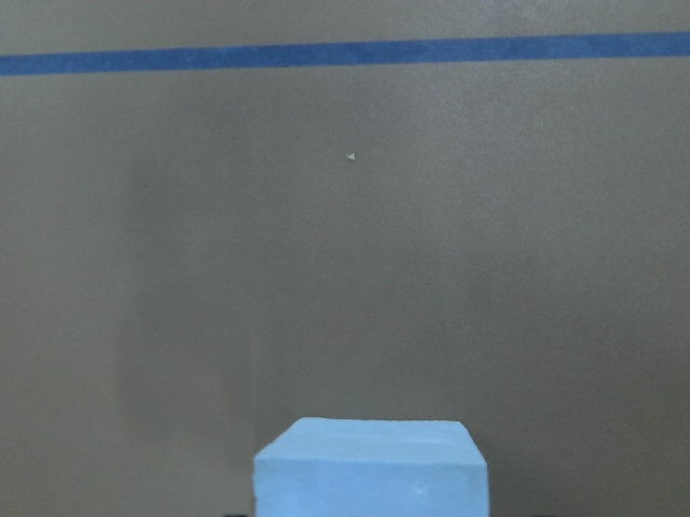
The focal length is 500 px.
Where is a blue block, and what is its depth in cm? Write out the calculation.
Position in the image: (329, 467)
Endpoints: (254, 467), (486, 467)
Size in the image = 486 − 254 = 232 px
Physical size ≈ 5.9 cm
Distance from the camera = focal length × physical size / size in the image = 500 × 5.9 / 232 = 12.7 cm
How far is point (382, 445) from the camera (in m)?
0.144
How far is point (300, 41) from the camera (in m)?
0.210
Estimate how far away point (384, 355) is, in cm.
18.8
